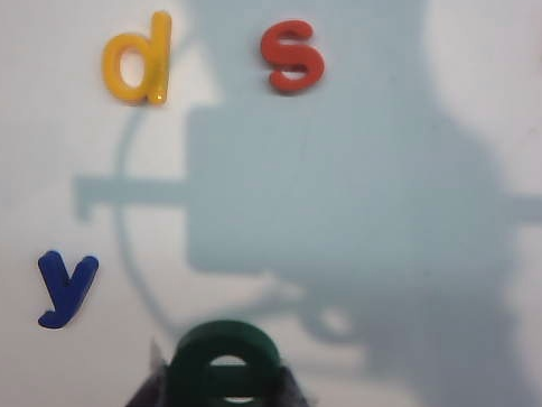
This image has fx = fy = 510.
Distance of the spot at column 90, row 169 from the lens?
~19.4 cm
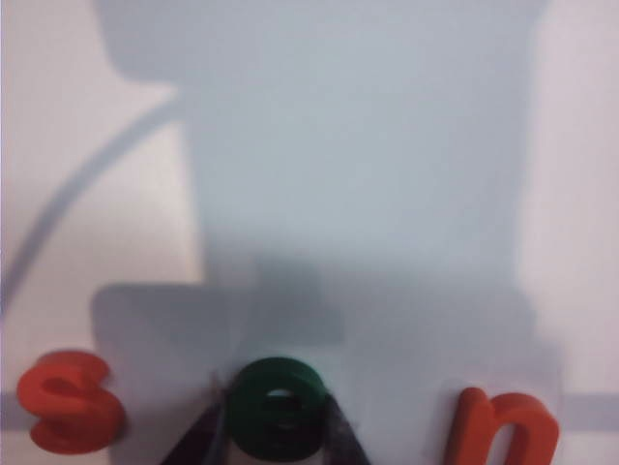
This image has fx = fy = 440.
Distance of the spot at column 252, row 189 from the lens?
~8.9 cm
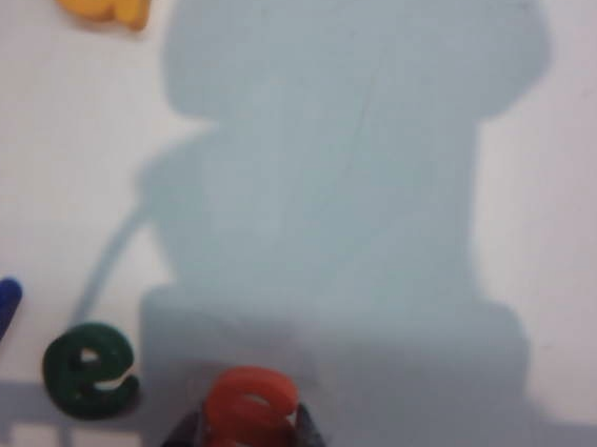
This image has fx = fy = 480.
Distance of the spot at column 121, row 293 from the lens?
~11.9 cm
